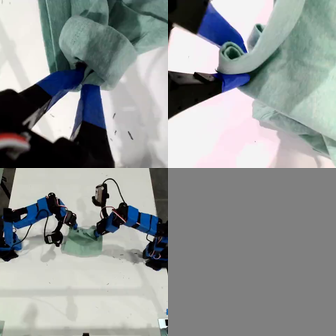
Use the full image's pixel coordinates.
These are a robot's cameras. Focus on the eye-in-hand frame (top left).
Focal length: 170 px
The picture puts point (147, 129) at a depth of 0.264 m.
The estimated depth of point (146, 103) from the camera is 0.246 m.
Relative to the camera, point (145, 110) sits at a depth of 0.252 m.
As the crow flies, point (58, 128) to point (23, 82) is 0.122 m.
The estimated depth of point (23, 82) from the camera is 0.362 m.
